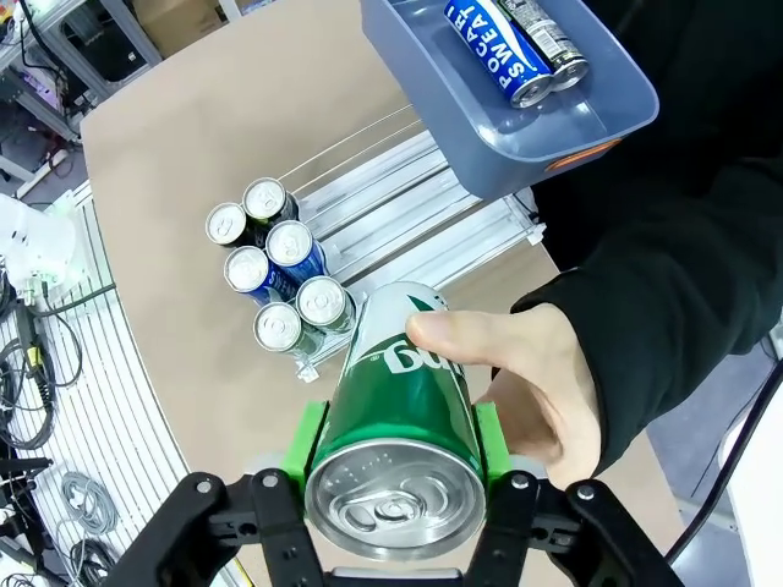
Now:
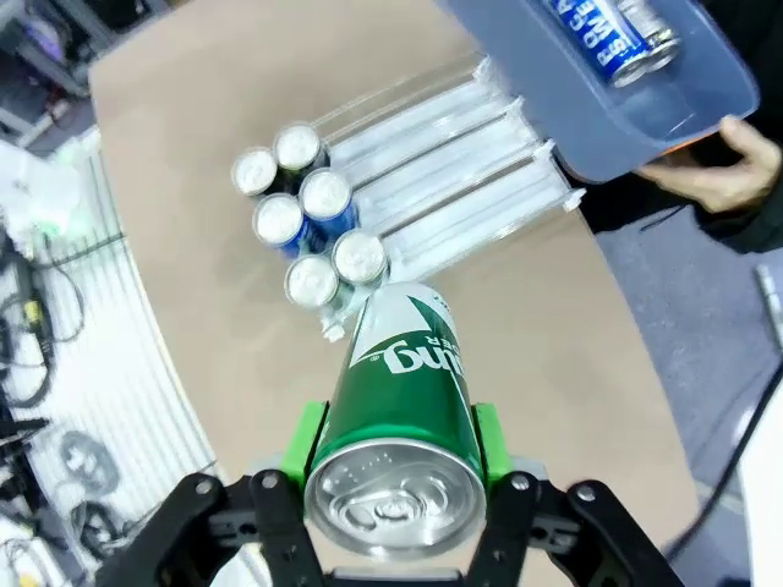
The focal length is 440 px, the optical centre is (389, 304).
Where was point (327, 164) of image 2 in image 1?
[295, 215]
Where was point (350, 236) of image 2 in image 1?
[313, 283]
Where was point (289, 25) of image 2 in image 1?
[262, 80]
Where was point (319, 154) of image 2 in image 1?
[286, 206]
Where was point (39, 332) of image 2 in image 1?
[41, 376]
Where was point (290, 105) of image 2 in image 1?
[264, 158]
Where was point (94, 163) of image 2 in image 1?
[87, 213]
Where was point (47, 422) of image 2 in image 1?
[49, 462]
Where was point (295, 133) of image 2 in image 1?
[262, 188]
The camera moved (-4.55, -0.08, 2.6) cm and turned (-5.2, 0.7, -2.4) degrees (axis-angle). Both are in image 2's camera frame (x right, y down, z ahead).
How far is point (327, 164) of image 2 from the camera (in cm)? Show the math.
In image 1: (295, 215)
Lens distortion: small
Without the rotation = (295, 215) rotated by (5.2, -0.7, 2.4) degrees = (292, 168)
Disparity in x = 292 − 327 = -35 px
Pixels from centre = 292 − 389 = -97 px
Depth = (focal length × move right − pixels from centre × move ahead) / disparity = (440 × (-4.55) − (-97) × 2.6) / (-35) = (-2002 − (-252.2)) / (-35) = -1749.8 / (-35) = 50.0 cm
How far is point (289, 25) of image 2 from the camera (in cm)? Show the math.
In image 1: (262, 80)
Lens distortion: too large to triangulate
Depth by eye ≈ 59.5 cm
